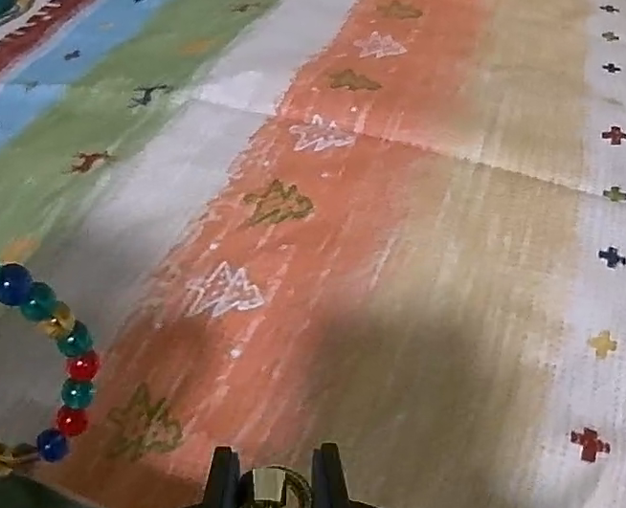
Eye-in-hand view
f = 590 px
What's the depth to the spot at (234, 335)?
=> 28.1 centimeters
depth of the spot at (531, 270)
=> 29.8 centimeters
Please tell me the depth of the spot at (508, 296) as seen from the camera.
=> 28.8 centimeters
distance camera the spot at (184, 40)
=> 48.5 centimeters
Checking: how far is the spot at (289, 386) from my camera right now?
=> 26.1 centimeters
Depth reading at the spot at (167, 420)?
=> 25.1 centimeters
